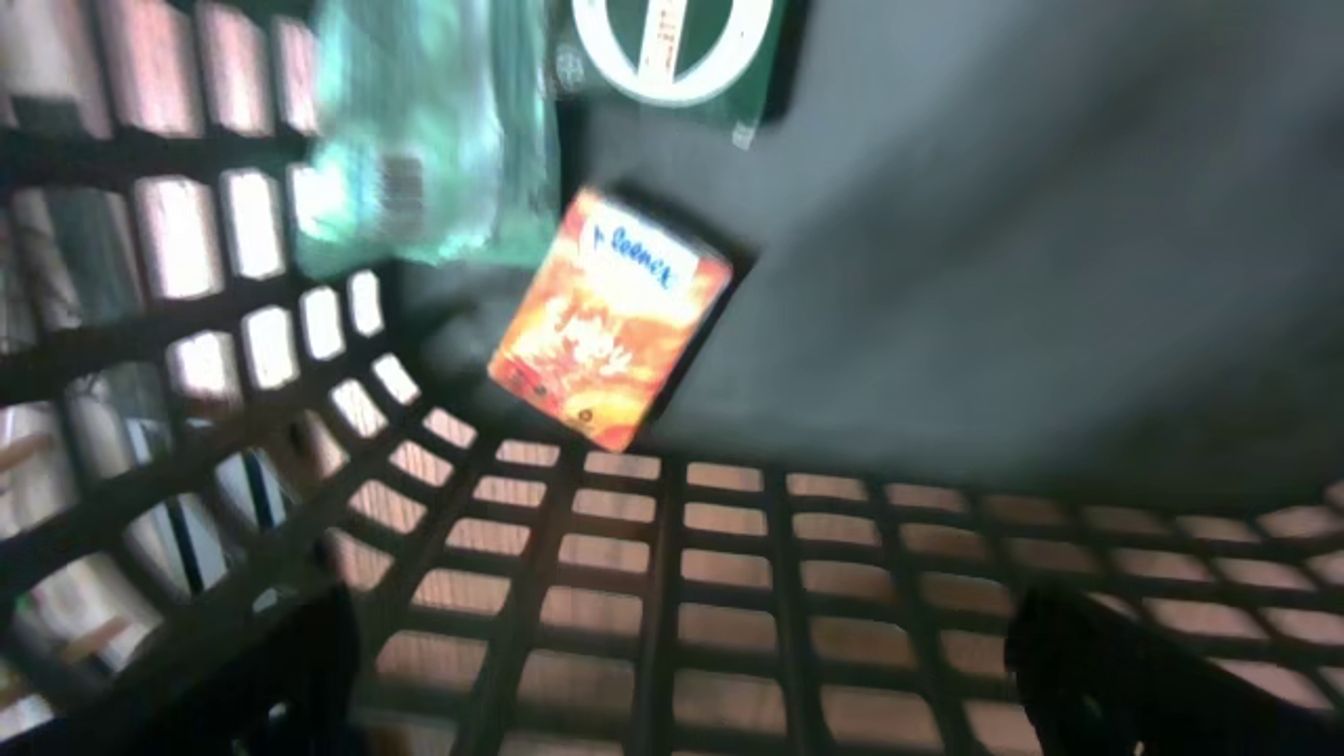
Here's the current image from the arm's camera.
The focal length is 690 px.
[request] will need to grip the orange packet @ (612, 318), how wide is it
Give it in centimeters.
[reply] Looks like 5.2 centimeters.
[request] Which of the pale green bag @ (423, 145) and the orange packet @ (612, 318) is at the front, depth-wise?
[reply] The pale green bag is closest.
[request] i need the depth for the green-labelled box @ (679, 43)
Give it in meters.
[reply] Roughly 0.192 meters.
